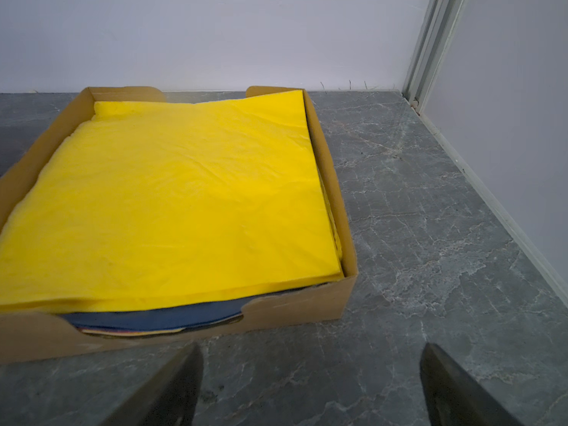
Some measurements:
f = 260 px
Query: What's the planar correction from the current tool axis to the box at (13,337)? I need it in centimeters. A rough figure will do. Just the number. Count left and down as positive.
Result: (+15, +2)
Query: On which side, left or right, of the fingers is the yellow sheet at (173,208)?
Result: left
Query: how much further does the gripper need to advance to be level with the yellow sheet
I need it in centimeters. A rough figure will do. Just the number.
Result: 10
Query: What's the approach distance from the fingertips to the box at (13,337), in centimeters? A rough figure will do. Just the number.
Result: 3
